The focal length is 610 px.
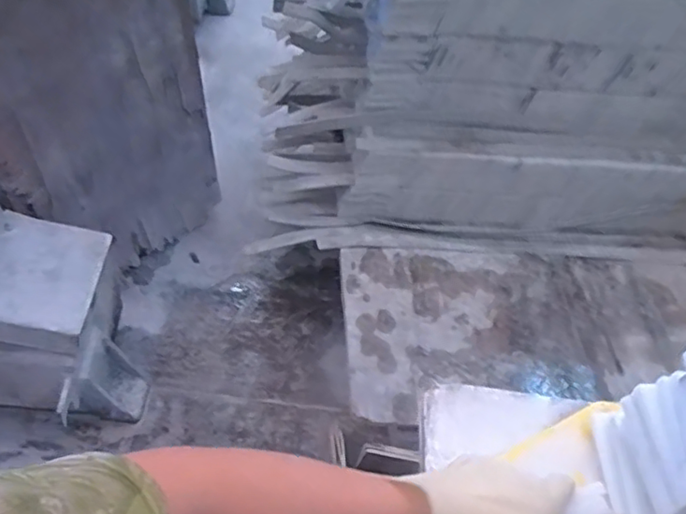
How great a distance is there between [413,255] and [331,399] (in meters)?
0.438

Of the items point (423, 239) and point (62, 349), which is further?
point (423, 239)

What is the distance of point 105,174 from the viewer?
1472 mm

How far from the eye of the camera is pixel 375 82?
1.353 m

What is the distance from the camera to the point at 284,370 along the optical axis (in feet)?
4.921

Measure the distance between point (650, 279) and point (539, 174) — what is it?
1.279ft

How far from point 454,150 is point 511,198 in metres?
0.194

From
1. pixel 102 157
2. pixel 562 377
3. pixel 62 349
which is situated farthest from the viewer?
pixel 102 157

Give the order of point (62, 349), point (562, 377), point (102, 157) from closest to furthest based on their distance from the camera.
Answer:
1. point (62, 349)
2. point (562, 377)
3. point (102, 157)

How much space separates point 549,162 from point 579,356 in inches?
17.05

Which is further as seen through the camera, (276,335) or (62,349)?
(276,335)

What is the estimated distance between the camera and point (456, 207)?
1.502 metres

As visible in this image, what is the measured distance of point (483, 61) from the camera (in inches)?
53.09

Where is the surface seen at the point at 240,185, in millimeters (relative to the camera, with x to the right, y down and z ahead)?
(-337, -228, 1991)

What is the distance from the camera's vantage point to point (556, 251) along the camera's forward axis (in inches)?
60.63

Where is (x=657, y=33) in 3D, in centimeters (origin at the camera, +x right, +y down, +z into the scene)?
(60.4, -42.9, 131.4)

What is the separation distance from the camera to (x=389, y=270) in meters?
1.438

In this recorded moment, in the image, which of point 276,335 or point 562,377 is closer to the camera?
point 562,377

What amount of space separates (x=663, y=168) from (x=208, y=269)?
3.692 feet

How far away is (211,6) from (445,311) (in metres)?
1.748

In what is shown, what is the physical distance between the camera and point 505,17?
1.284 m

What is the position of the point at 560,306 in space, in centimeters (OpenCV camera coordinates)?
(48.3, 11.5, 143.8)

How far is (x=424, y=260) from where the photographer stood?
148.0 cm
